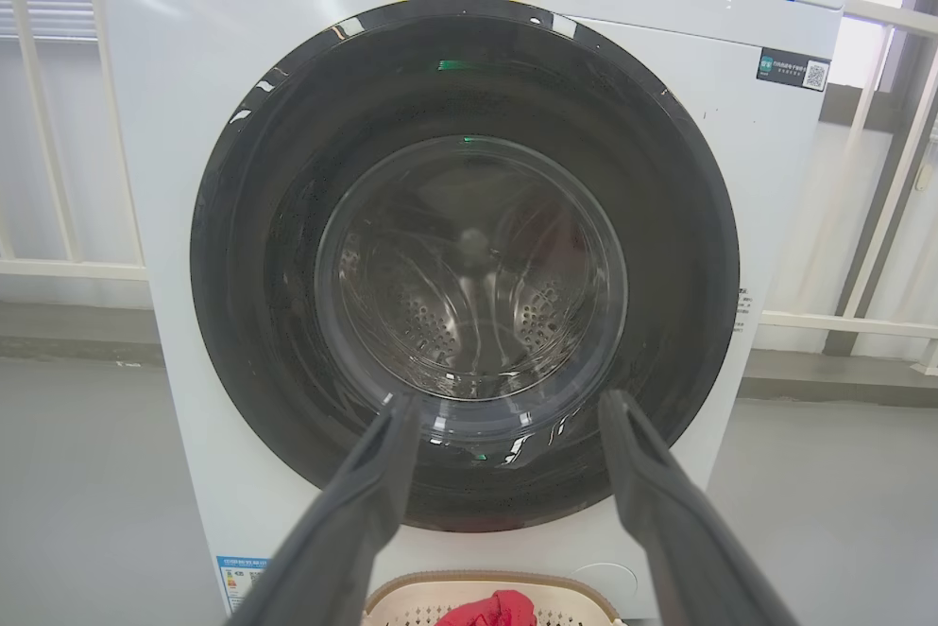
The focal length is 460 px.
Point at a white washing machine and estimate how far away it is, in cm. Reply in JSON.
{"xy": [465, 187], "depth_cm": 42.9}
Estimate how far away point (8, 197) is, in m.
1.161
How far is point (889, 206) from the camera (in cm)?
130.5
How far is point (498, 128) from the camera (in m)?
0.386
